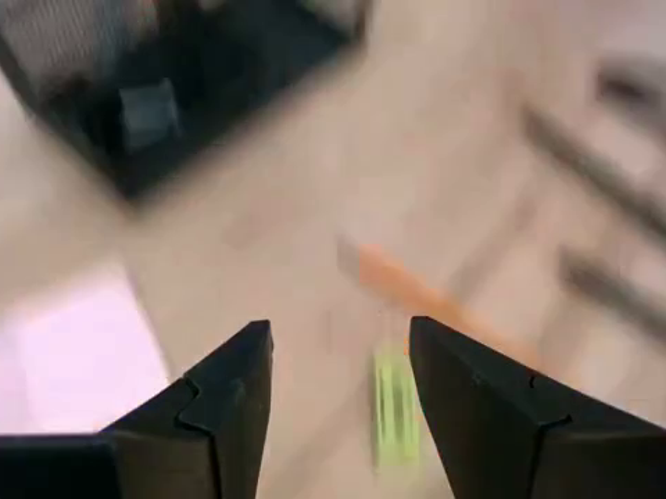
Pixel column 274, row 209 — depth, in cm? Digits only. 24.9
Estimate the distance from the camera to pixel column 632, row 316. (Unit: cm) Digits only. 26.4
Is it the case that pixel column 82, row 85 is closer to the camera than pixel column 415, row 197? Answer yes or no. Yes
